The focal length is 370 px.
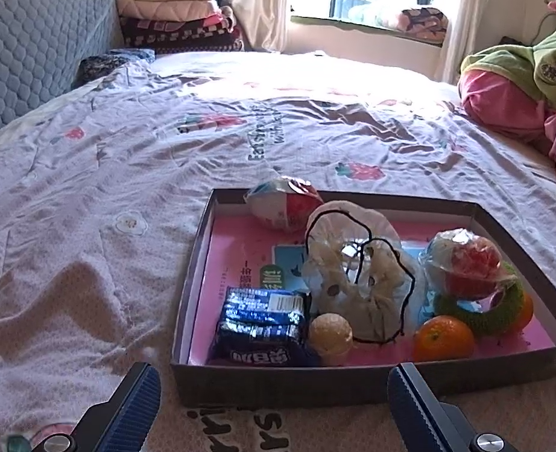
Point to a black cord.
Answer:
[412, 287]

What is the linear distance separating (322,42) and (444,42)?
102.6 cm

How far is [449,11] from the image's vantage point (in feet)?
8.237

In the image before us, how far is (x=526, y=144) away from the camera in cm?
83.4

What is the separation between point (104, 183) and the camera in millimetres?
409

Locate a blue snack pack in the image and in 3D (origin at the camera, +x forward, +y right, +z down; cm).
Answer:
(263, 323), at (21.8, -0.9, 5.8)

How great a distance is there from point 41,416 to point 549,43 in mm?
1254

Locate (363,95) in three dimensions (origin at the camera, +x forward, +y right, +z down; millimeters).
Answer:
(891, 215, -334)

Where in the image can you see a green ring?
(504,305)

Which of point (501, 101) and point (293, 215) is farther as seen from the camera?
point (501, 101)

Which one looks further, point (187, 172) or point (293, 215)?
point (187, 172)

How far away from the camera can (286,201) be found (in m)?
0.337

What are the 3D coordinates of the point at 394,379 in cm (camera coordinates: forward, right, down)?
(10.5, 3.7, 4.7)

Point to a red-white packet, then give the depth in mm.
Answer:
[284,204], 338 mm

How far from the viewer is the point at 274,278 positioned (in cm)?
30.4

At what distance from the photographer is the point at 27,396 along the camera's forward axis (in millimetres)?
173

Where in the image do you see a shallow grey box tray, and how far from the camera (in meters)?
(519, 356), 0.196 meters

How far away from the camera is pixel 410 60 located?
8.968 feet

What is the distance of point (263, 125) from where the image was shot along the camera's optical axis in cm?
62.1

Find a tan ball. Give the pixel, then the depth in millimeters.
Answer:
[330, 332], 209 millimeters

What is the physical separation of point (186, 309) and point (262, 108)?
557 millimetres

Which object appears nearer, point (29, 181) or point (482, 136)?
point (29, 181)

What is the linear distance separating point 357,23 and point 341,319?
9.774ft
